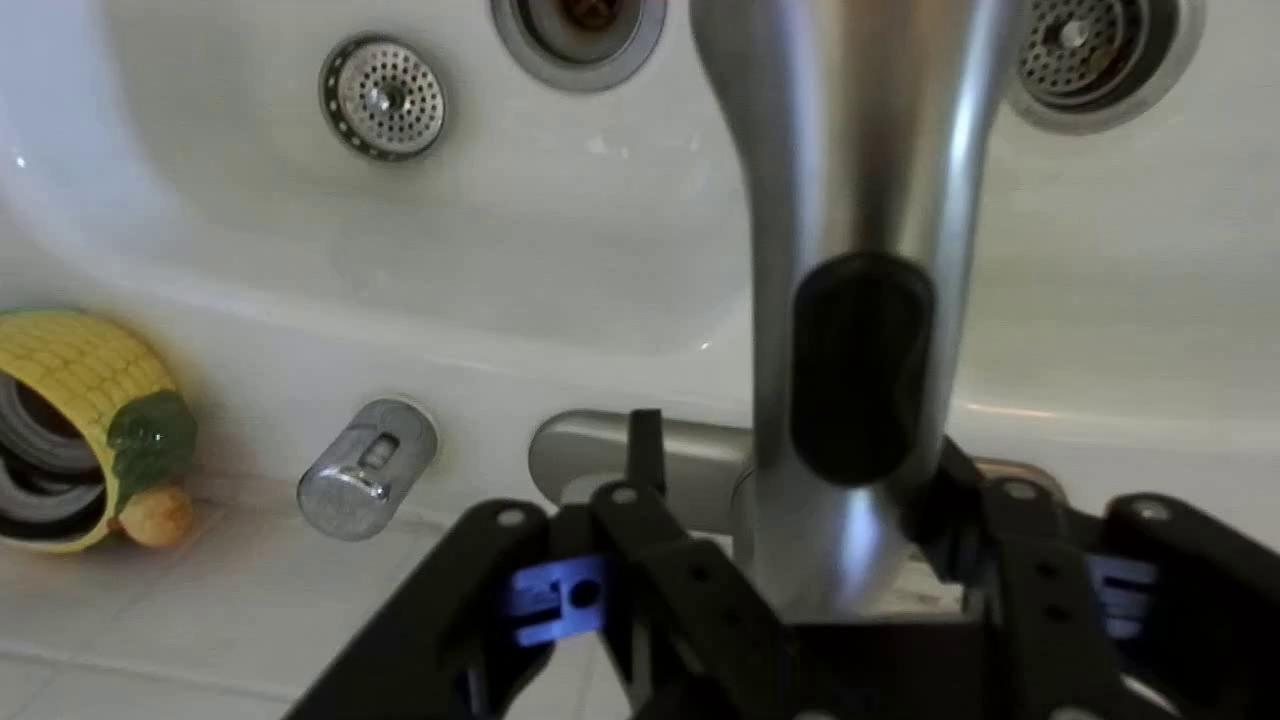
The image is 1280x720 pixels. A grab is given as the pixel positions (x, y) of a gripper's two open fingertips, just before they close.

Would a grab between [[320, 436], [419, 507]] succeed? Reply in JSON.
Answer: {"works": true}

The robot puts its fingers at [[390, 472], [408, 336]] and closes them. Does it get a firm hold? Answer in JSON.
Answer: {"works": false, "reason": "finger_hits_object"}

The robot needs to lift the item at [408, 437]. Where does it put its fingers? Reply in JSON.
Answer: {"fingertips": [[312, 406], [425, 535]]}

